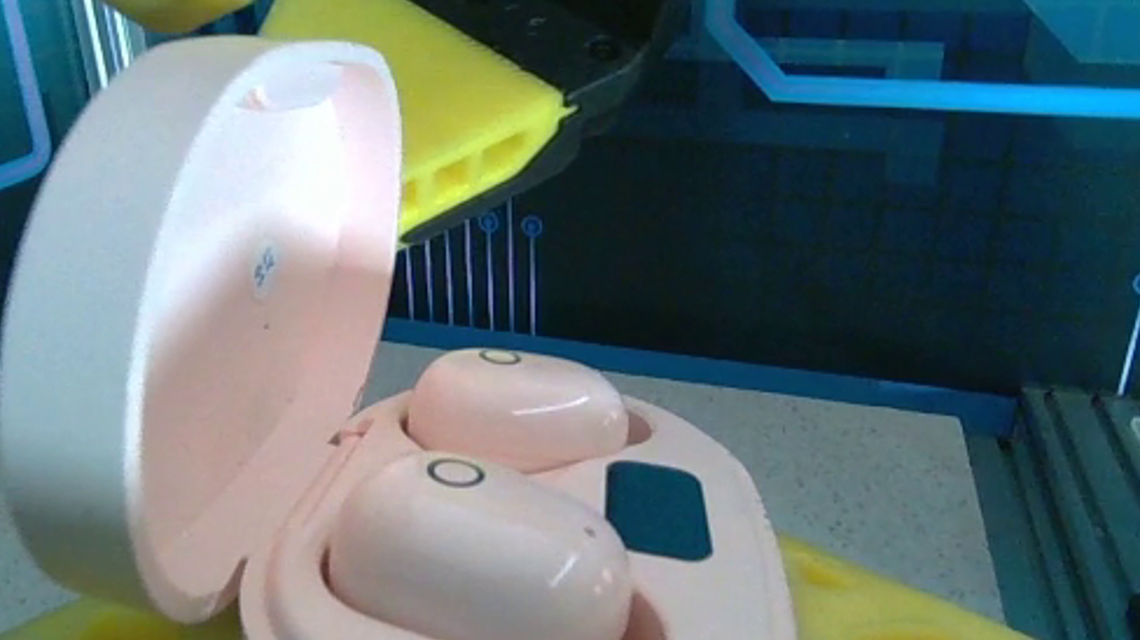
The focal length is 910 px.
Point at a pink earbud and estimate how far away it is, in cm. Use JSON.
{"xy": [454, 550], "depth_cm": 6.4}
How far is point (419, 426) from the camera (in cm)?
9.1
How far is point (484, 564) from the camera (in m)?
0.063
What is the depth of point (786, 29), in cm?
60.5
